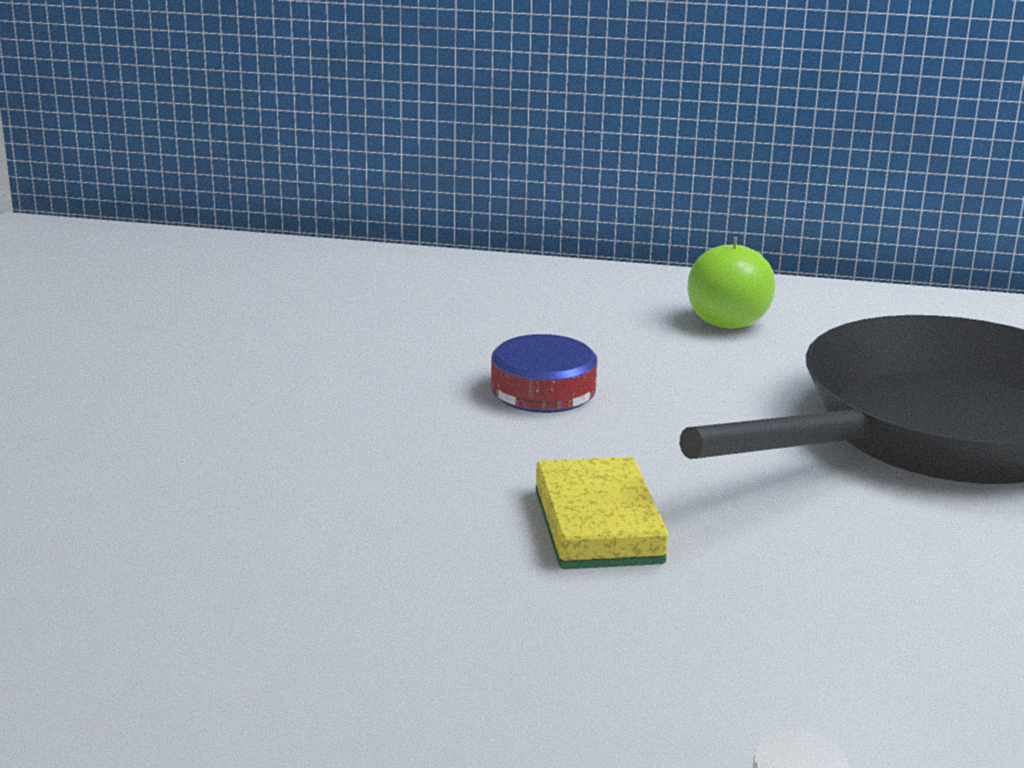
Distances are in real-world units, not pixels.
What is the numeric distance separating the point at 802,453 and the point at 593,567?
236 millimetres

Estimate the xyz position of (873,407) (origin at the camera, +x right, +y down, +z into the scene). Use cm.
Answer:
(28.7, 1.9, 117.5)

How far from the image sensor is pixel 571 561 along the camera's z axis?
94.9cm

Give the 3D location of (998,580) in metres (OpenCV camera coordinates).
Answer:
(0.312, 0.126, 0.951)

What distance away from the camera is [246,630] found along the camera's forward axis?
881 mm

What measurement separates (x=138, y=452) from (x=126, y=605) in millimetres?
205

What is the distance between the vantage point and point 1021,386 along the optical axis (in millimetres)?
1212

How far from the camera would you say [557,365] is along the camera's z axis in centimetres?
115.9

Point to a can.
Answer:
(543, 373)

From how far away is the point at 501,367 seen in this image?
1.161 metres

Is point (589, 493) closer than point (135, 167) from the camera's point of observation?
Yes

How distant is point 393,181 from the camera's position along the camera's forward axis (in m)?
1.529

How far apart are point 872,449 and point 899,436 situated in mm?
39

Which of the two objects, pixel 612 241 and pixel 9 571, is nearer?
pixel 9 571

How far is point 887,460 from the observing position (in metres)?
1.092

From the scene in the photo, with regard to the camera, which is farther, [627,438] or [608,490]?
[627,438]

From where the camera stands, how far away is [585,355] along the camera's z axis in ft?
3.865

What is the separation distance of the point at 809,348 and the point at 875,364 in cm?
8.7
